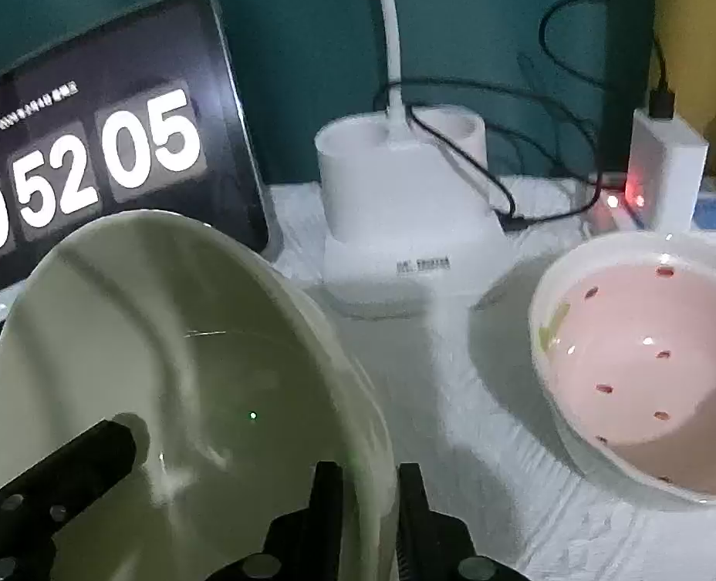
What's the depth to the spot at pixel [356, 174] in inches? Use a full sentence.
Answer:
The spot at pixel [356, 174] is at a depth of 9.5 inches.
Range to the spot at pixel [558, 246] in inches? Use a full sentence.
Answer:
Seen from the camera, the spot at pixel [558, 246] lies at a depth of 10.3 inches.
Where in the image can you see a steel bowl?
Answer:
I don't see a steel bowl.
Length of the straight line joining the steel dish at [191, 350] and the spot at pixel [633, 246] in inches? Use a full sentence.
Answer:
I don't see a steel dish.
what depth is the green bowl at [187, 402] at
[inches] Use a full sentence.
Answer:
The depth of the green bowl at [187, 402] is 5.7 inches.
